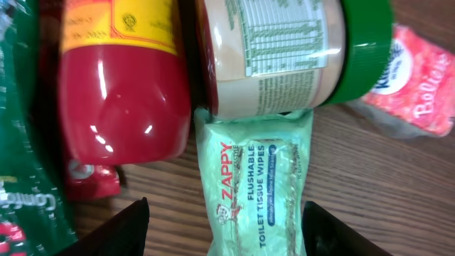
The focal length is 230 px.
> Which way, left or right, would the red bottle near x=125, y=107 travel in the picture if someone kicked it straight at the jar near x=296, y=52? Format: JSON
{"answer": "right"}
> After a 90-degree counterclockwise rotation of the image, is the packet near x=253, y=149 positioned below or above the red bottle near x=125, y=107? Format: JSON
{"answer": "above"}
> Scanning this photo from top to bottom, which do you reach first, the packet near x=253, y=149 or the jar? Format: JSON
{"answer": "the jar"}
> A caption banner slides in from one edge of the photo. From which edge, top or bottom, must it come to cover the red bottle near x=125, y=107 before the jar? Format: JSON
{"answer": "bottom"}
